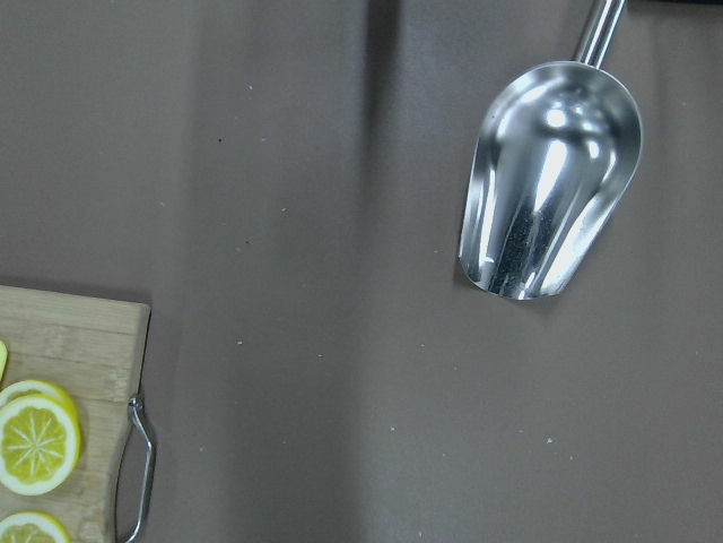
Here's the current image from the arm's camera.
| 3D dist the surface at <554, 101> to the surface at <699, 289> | 15.9 centimeters |
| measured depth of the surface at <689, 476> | 33.9 centimeters |
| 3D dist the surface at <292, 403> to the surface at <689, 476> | 26.5 centimeters |
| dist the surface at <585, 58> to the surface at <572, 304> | 15.7 centimeters |
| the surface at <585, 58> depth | 32.2 centimeters |
